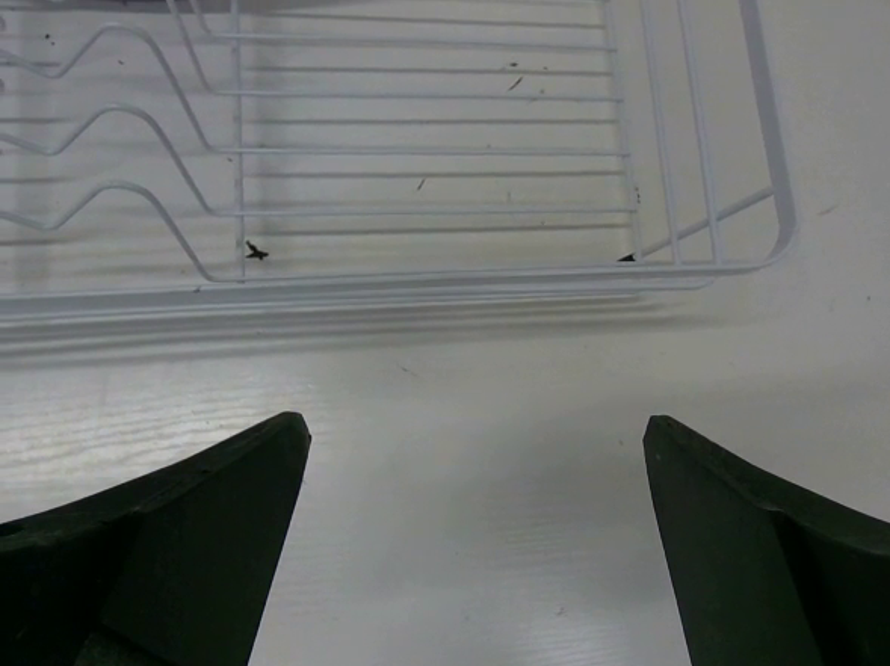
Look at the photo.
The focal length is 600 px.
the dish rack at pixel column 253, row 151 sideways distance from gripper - Left by 117 millimeters.
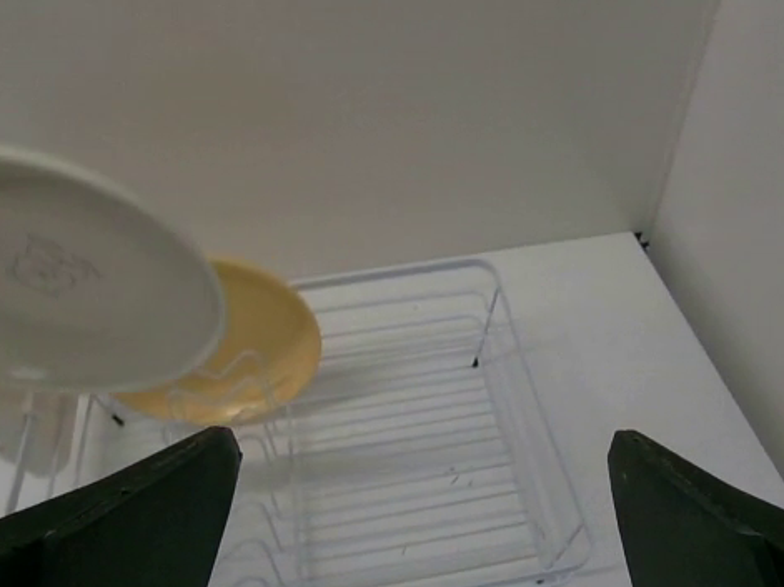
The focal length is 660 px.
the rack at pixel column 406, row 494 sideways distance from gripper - Left by 30 millimeters.
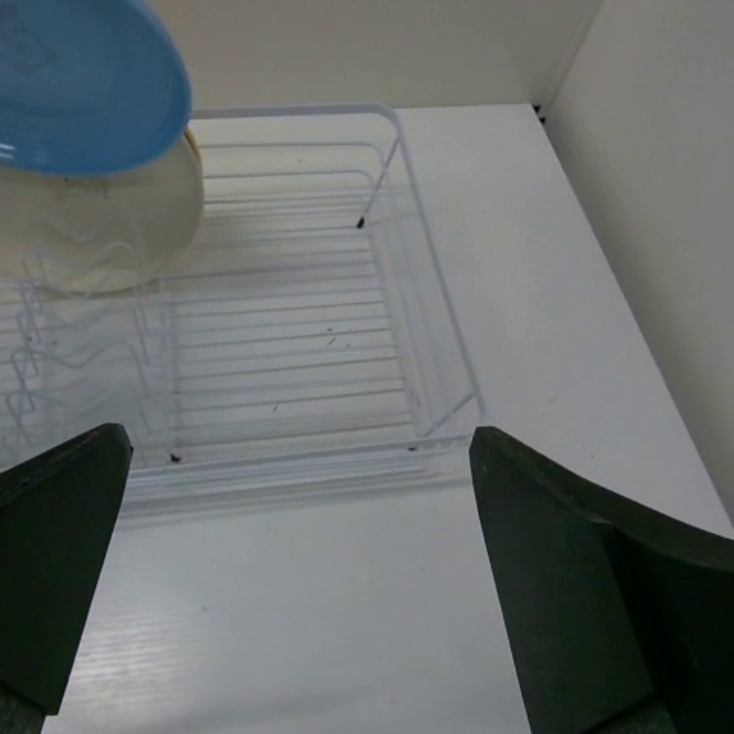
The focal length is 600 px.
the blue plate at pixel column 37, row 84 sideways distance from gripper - Left by 171 millimeters.
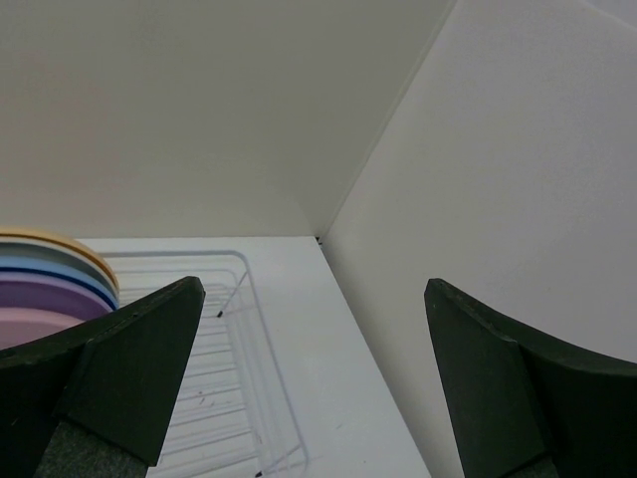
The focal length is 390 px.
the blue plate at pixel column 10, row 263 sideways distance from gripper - Left by 264 millimeters.
